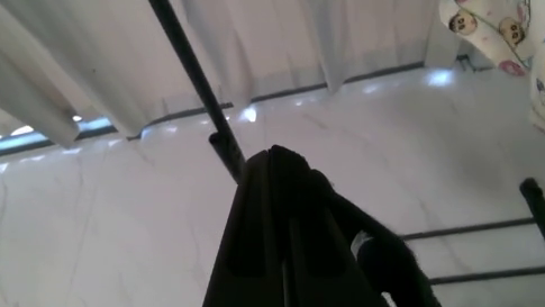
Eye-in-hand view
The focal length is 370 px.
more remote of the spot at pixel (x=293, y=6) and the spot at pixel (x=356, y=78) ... The spot at pixel (x=356, y=78).
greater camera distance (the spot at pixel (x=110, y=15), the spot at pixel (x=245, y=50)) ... The spot at pixel (x=245, y=50).
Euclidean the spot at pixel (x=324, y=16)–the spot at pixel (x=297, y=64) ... 0.8 ft.
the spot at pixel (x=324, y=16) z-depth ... 4.3 ft.
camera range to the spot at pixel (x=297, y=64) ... 4.9 ft.
